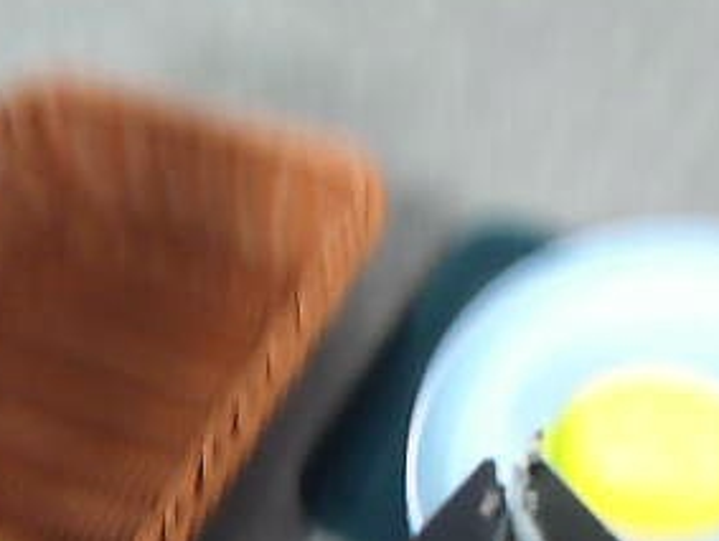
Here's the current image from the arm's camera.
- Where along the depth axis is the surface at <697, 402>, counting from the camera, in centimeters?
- 37 centimeters
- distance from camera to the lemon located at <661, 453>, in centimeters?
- 36 centimeters
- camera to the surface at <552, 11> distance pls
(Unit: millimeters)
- 593 millimeters
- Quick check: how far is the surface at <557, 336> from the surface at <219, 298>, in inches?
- 6 inches
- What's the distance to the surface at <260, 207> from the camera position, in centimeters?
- 49 centimeters
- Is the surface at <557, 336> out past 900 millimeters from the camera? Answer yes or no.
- no
